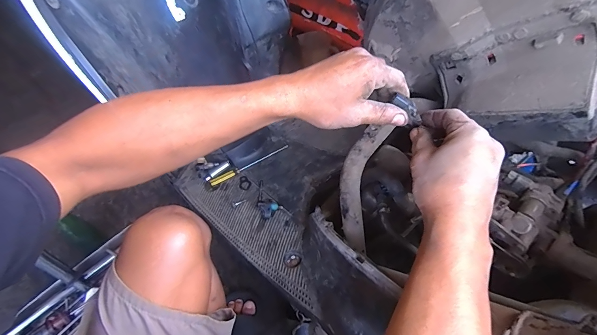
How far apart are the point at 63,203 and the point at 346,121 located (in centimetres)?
28.4

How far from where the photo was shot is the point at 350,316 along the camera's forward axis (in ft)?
1.28

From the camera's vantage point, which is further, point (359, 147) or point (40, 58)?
point (40, 58)

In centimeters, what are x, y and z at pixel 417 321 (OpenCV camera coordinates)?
(8.3, 10.8, 22.1)

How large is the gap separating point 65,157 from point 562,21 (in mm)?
487

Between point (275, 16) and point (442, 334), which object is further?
point (275, 16)

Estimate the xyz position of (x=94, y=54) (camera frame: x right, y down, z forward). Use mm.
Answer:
(-302, -168, 468)

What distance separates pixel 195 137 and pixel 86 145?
0.324 ft

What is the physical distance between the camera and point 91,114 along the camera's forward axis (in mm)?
311

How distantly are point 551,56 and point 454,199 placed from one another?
8.25 inches

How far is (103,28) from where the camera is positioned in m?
0.49

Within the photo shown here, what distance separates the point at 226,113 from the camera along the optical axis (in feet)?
1.03

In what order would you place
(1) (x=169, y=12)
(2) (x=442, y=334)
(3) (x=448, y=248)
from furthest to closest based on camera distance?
(1) (x=169, y=12) > (3) (x=448, y=248) > (2) (x=442, y=334)

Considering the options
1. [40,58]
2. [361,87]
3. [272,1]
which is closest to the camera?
[361,87]

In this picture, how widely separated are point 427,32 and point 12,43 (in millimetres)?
1702

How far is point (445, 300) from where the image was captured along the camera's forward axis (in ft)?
0.73

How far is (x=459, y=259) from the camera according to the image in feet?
0.77

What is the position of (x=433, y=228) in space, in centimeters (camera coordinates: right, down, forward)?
(11.1, 5.0, 26.0)

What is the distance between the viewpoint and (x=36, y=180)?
26.9cm

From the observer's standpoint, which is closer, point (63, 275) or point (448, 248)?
point (448, 248)

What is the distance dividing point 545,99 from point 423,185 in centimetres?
17.0

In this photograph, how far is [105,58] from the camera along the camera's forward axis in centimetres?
48.4

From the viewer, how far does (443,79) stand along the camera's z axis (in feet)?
1.35
